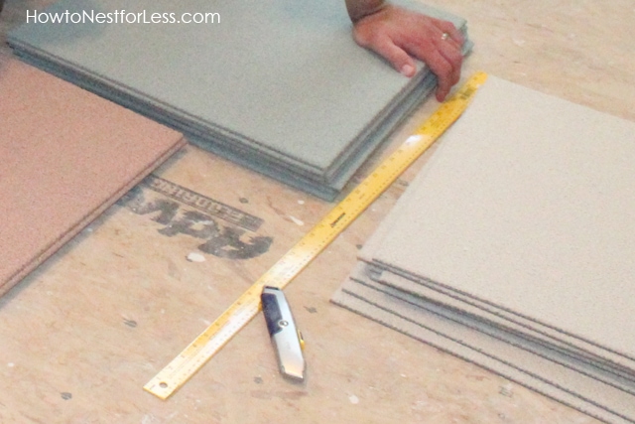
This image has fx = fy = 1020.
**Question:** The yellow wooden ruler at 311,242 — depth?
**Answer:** 1.65m

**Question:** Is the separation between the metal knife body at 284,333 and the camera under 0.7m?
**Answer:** Nope

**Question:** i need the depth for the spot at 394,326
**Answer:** 1.54m

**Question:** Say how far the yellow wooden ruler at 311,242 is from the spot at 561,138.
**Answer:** 0.47m

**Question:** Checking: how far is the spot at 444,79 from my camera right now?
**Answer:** 1.91m

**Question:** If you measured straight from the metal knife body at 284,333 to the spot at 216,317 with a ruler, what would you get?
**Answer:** 0.11m

